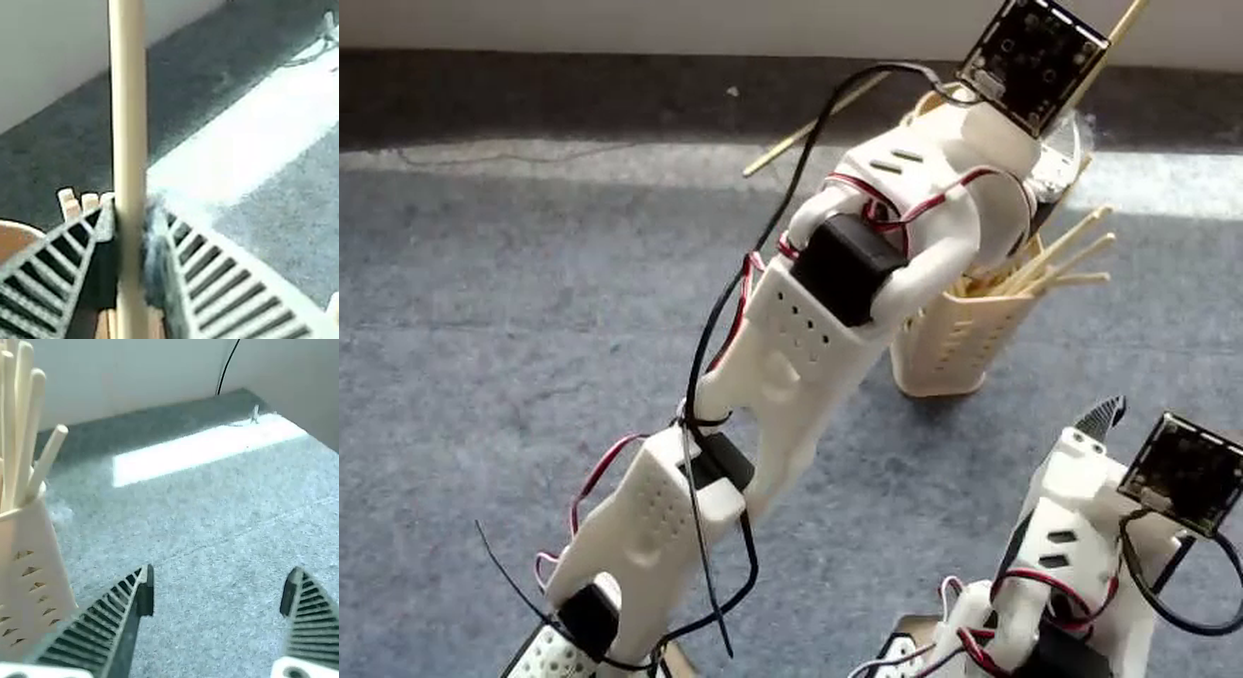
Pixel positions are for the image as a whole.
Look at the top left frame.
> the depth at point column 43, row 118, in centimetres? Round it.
In this image, the depth of point column 43, row 118 is roughly 53 cm.
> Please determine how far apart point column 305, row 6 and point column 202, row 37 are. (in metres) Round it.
From point column 305, row 6 to point column 202, row 37 it is 0.11 m.
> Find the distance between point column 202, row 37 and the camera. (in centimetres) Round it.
The camera sees point column 202, row 37 at a depth of 60 cm.
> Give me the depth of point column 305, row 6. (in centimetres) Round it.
Point column 305, row 6 appears at a camera distance of 63 cm.
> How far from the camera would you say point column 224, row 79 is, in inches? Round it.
The estimated depth of point column 224, row 79 from the camera is 22 in.
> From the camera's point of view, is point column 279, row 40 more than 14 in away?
yes
